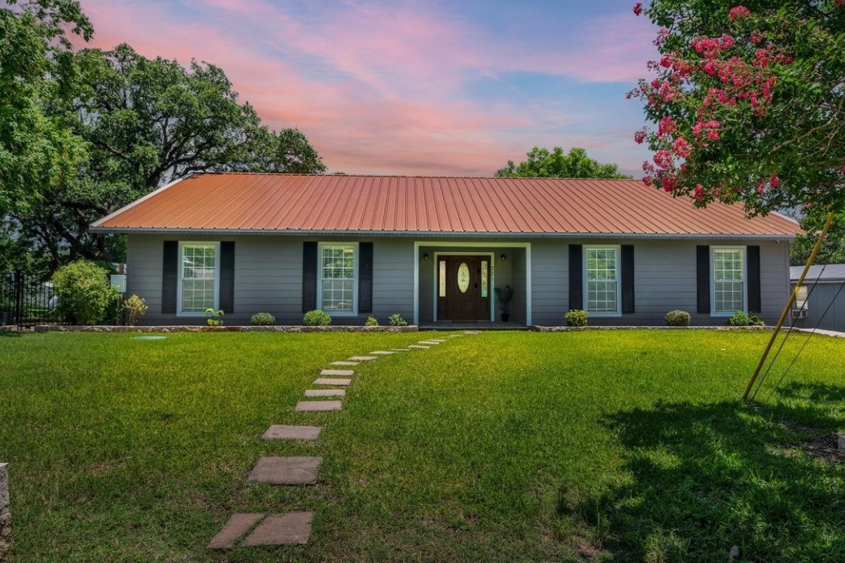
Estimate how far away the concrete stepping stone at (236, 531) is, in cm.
270.7
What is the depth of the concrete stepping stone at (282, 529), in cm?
270.9
